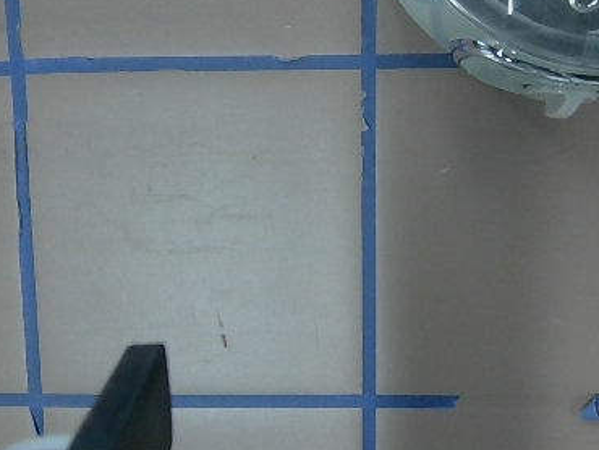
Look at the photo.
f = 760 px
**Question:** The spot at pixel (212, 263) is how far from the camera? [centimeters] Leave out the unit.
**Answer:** 53.5

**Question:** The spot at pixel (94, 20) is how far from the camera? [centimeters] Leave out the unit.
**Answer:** 51.1

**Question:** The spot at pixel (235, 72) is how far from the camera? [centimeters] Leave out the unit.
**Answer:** 51.0

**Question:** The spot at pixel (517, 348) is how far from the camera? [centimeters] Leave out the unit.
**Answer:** 52.7

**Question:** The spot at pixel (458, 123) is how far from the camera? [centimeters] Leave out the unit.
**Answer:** 50.3

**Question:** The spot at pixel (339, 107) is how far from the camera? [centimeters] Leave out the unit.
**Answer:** 50.8

